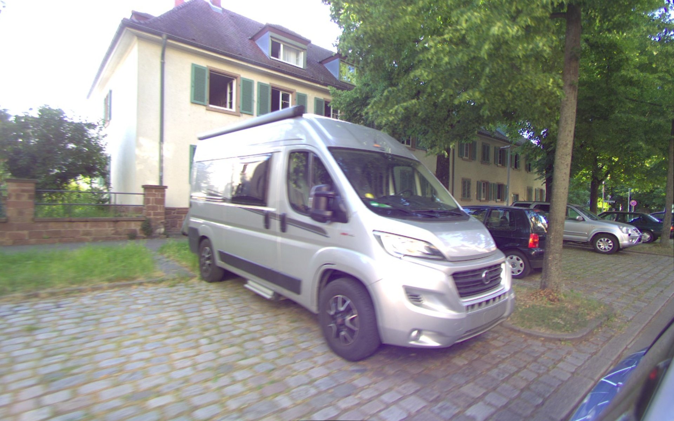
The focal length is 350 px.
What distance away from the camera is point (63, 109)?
1201cm

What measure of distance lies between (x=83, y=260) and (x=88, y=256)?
182 millimetres

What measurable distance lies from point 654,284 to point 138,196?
45.1 ft

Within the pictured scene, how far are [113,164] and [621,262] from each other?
18.2m

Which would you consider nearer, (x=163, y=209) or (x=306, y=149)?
(x=306, y=149)

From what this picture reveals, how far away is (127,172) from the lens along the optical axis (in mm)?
12391

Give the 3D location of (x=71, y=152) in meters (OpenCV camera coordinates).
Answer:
(-8.73, -1.74, 11.64)

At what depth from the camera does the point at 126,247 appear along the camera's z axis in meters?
7.08

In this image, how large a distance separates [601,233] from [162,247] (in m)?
13.6

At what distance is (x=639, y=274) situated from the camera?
7875 mm

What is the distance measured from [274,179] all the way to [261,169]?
3341 mm

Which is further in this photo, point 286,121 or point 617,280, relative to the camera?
point 617,280

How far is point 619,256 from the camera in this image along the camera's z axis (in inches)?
424

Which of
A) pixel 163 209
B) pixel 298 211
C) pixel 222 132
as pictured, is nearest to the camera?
pixel 298 211

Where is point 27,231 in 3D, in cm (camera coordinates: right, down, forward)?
(-751, 58, 857)

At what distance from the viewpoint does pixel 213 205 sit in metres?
5.60

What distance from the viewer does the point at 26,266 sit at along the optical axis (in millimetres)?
5269

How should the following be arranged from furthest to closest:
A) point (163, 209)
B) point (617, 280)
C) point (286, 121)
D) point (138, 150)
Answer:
1. point (138, 150)
2. point (163, 209)
3. point (617, 280)
4. point (286, 121)

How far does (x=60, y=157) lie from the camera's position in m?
10.4

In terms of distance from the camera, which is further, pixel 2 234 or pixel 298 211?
pixel 2 234

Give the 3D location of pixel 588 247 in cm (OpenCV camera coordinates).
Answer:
(933, 144, 1270)

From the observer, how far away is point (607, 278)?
287 inches

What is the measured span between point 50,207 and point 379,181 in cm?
1124
